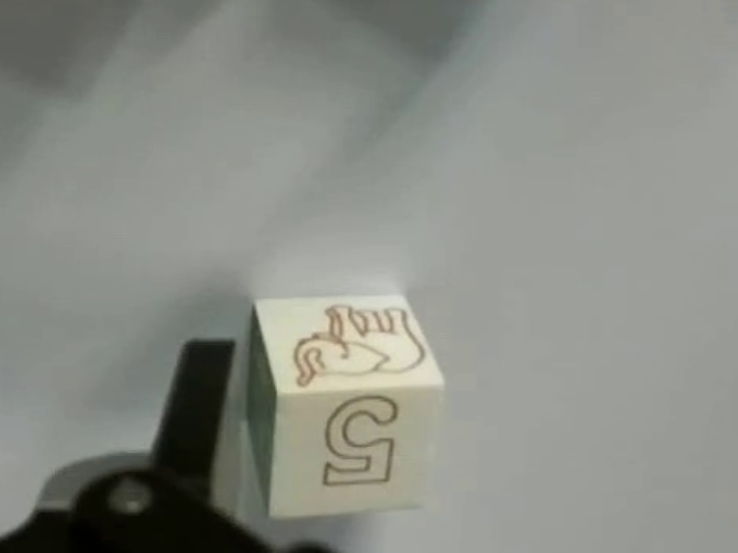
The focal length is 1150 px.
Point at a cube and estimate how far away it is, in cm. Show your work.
Position in the image: (344, 394)
Opposite edges: (341, 297), (347, 512)
Size in pixels = sqrt((347 - 341)^2 + (512 - 297)^2) = 215 px
Real size ≈ 4.0 cm
Depth = focal length * real size / size in pixels = 1150 * 4.0 / 215 = 21.4 cm
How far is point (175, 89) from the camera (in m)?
0.199
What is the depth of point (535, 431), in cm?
25.0
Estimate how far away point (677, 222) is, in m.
0.230
